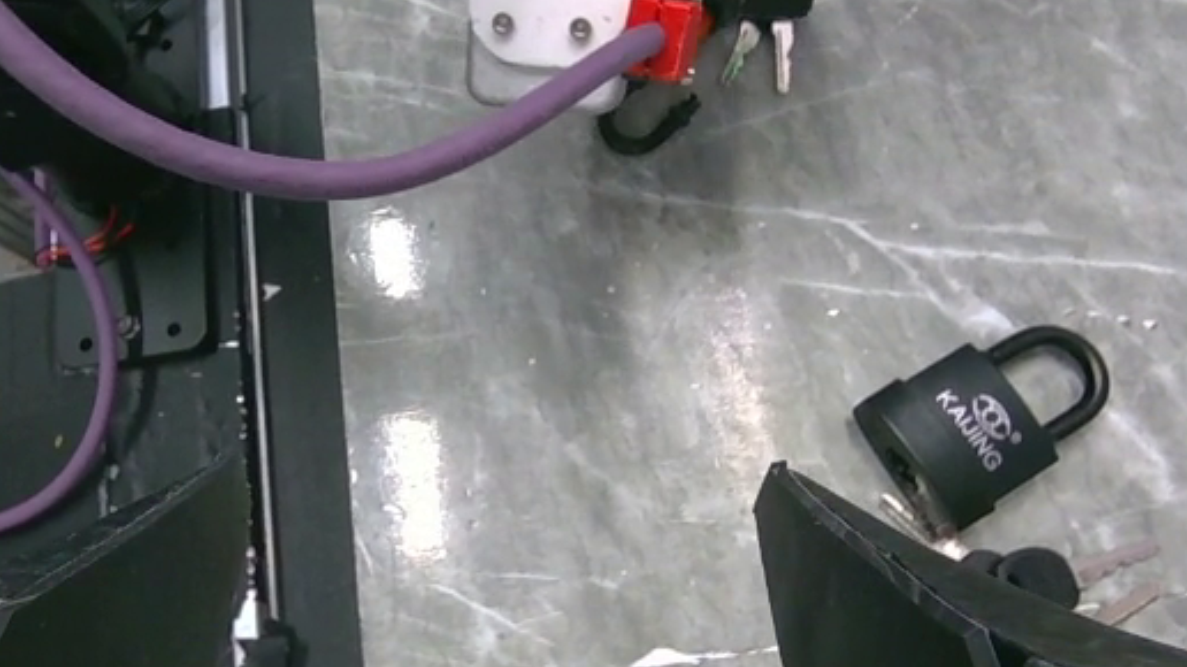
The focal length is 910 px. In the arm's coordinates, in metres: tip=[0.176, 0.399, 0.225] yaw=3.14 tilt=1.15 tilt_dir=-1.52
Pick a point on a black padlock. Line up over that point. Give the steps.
Black padlock: pixel (974, 435)
Spot straight below the gripper: (586, 575)
Gap right in the picture ≈ 0.140 m
Gap up in the picture ≈ 0.046 m
Picture right, in the arm's axes = (cos(yaw), sin(yaw)) = (cos(3.14), sin(3.14)) = (-1.000, 0.002)
Picture up, in the arm's axes = (-sin(yaw), cos(yaw)) = (-0.002, -1.000)
Move = gap right × picture right + gap up × picture up = 0.140 × (-1.000, 0.002) + 0.046 × (-0.002, -1.000) = (-0.140, -0.046) m
New position = tip + move = (0.176, 0.399) + (-0.140, -0.046) = (0.036, 0.353) m
Length of the move = √((-0.140)² + (-0.046)²) = 0.147 m
Lined up before the move (within 0.02 m)? 0.147 ≥ 0.02, so no
